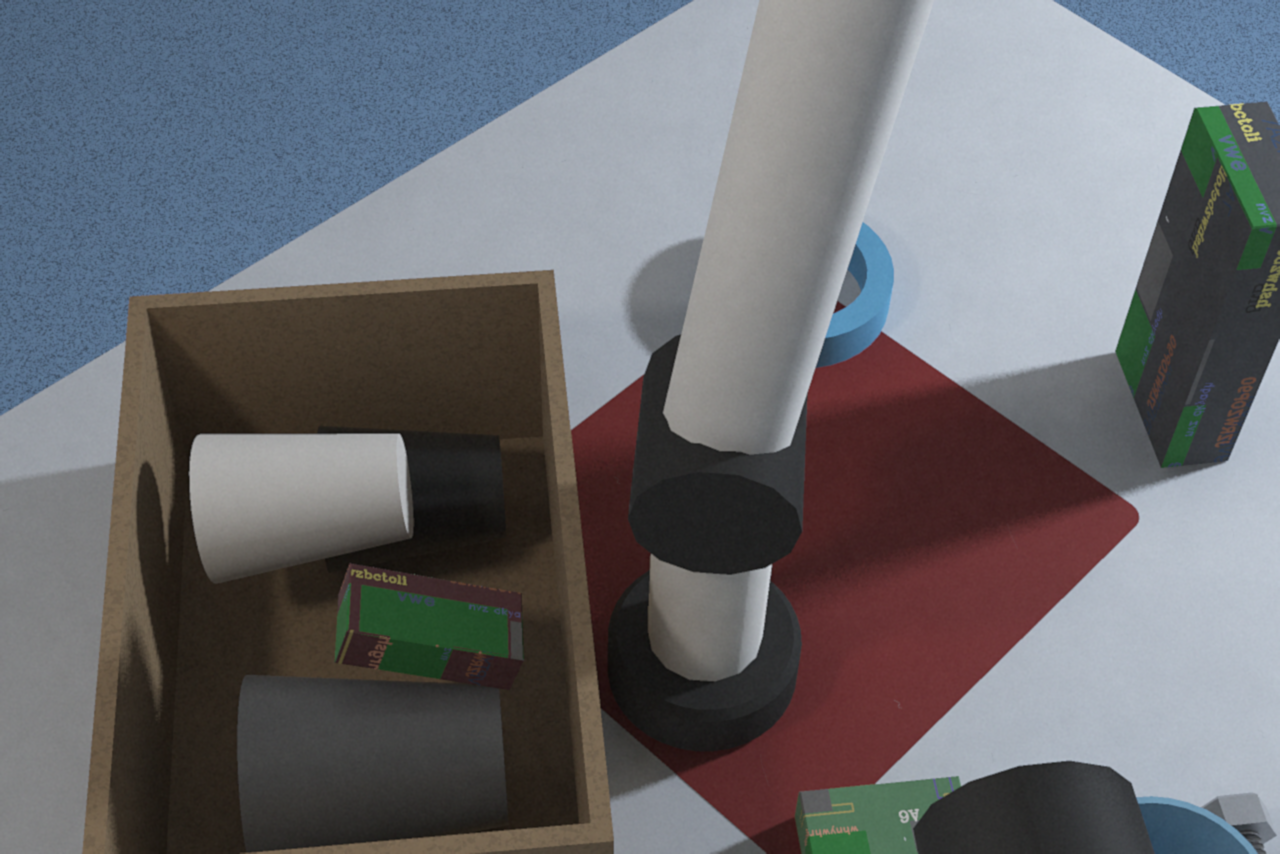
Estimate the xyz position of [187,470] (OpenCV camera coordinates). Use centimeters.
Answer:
(-23.3, 2.2, 97.6)

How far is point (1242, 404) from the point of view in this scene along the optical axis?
0.958 m

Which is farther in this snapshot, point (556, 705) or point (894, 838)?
point (556, 705)

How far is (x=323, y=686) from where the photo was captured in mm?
811

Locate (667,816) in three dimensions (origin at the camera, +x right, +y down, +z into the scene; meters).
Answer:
(0.012, 0.177, 0.862)

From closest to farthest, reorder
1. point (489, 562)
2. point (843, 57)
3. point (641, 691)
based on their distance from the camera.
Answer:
point (843, 57)
point (641, 691)
point (489, 562)

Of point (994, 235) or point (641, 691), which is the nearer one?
point (641, 691)

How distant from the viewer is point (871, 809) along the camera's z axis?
2.752ft

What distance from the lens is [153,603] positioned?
0.854 meters

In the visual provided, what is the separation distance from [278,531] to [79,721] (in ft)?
0.490

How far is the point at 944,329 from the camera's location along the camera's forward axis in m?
1.051

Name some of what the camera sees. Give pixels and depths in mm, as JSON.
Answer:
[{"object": "box", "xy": [1208, 288], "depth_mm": 909}]

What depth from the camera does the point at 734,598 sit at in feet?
2.680

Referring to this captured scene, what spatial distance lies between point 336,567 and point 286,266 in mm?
233

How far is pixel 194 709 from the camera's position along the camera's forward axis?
0.889m

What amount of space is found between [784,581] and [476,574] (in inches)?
6.01

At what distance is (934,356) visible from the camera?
1.039 m

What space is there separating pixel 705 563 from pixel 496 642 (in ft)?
0.333
